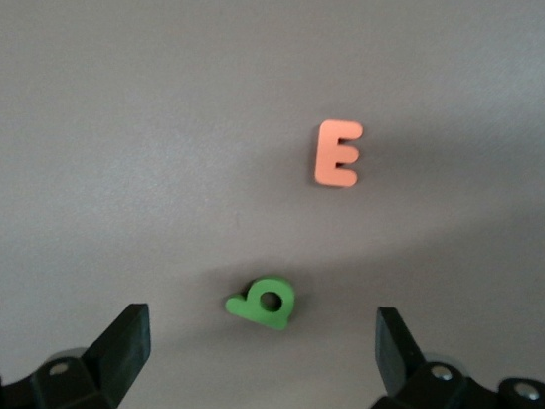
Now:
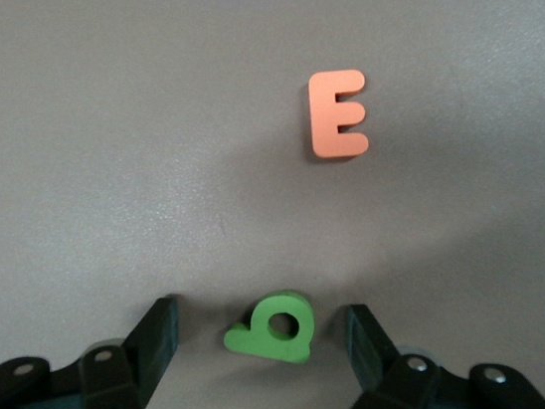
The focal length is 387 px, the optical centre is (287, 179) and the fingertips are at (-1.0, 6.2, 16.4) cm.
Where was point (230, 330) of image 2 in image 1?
[231, 298]
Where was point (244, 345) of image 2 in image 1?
[239, 310]
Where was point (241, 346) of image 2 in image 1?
[237, 311]
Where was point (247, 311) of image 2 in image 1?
[246, 286]
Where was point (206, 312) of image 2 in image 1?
[215, 282]
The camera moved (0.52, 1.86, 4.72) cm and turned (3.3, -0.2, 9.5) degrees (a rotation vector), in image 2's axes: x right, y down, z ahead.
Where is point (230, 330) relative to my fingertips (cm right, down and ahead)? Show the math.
Match in image 1: (231, 298)
Lens distortion: small
With the camera's turn undone = (231, 298) rotated by (-3.3, 0.2, -9.5) degrees = (254, 330)
Disparity in x = 254 − 230 = 24 px
Pixels from centre = 254 − 287 = -33 px
Depth = (focal length × move right − pixels from centre × move ahead) / disparity = (387 × 0.52 − (-33) × 4.72) / 24 = (201.24 − (-155.76)) / 24 = 357 / 24 = 14.9 cm
Right of the camera = (x − centre x) × depth / focal length = (230 − 287) × 14.9 / 387 = -2.2 cm
Down from the camera = (y − centre y) × depth / focal length = (330 − 179) × 14.9 / 387 = 5.8 cm
Offset = (right, down, depth) − fingertips = (-2.2, 5.8, 14.9) − (-1.0, 6.2, 16.4) = (-1.2, -0.4, -1.5) cm
Between the fingers? yes
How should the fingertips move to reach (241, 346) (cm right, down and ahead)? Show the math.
Match in image 1: (237, 311)
Lens distortion: small
With the camera's turn undone = (237, 311) rotated by (-3.3, 0.2, -9.5) degrees = (262, 343)
Disparity in x = 262 − 241 = 21 px
Pixels from centre = 262 − 287 = -25 px
Depth = (focal length × move right − pixels from centre × move ahead) / disparity = (387 × 0.52 − (-25) × 4.72) / 21 = (201.24 − (-118)) / 21 = 319.24 / 21 = 15.2 cm
Right of the camera = (x − centre x) × depth / focal length = (241 − 287) × 15.2 / 387 = -1.8 cm
Down from the camera = (y − centre y) × depth / focal length = (346 − 179) × 15.2 / 387 = 6.6 cm
Offset = (right, down, depth) − fingertips = (-1.8, 6.6, 15.2) − (-1.0, 6.2, 16.4) = (-0.8, 0.4, -1.2) cm
Between the fingers? yes
